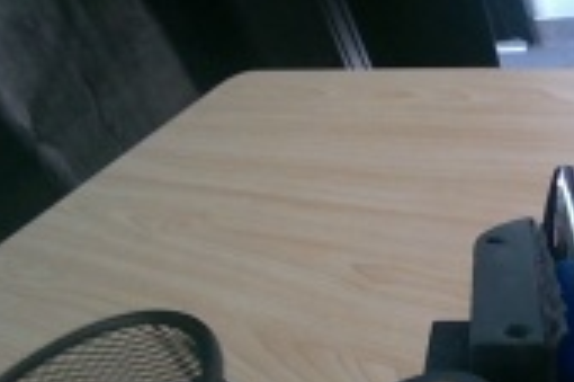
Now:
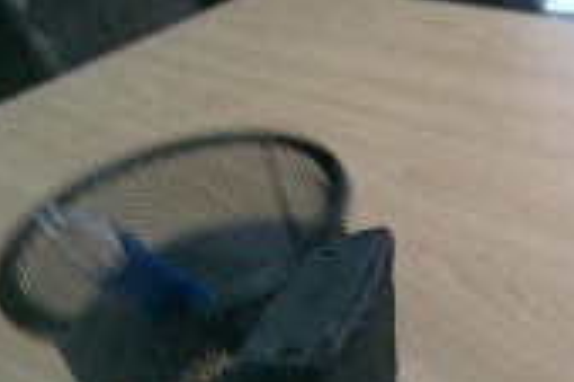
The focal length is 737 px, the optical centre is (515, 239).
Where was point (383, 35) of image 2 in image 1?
[336, 117]
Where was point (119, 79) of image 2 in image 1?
[94, 208]
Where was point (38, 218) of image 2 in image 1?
out of view
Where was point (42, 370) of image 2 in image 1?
out of view
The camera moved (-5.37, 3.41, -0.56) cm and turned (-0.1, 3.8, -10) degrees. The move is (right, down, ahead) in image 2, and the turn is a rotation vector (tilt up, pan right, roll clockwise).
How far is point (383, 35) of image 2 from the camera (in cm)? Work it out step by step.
Match in image 1: (336, 117)
Lens distortion: small
With the camera's turn undone = (336, 117) rotated by (0.1, -3.8, 10) degrees = (308, 79)
Disparity in x = 308 - 383 = -75 px
Pixels from centre = 308 - 515 = -207 px
Depth = (focal length · move right - pixels from centre · move ahead) / disparity = (737 · (-5.37) - (-207) · (-0.56)) / (-75) = (-3957.69 - 115.92) / (-75) = -4073.61 / (-75) = 54.3 cm
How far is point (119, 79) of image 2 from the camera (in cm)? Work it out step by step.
Match in image 1: (94, 208)
Lens distortion: small
With the camera's turn undone = (94, 208) rotated by (0.1, -3.8, 10) degrees = (39, 125)
Disparity in x = 39 - 119 = -80 px
Pixels from centre = 39 - 515 = -476 px
Depth = (focal length · move right - pixels from centre · move ahead) / disparity = (737 · (-5.37) - (-476) · (-0.56)) / (-80) = (-3957.69 - 266.56) / (-80) = -4224.25 / (-80) = 52.8 cm
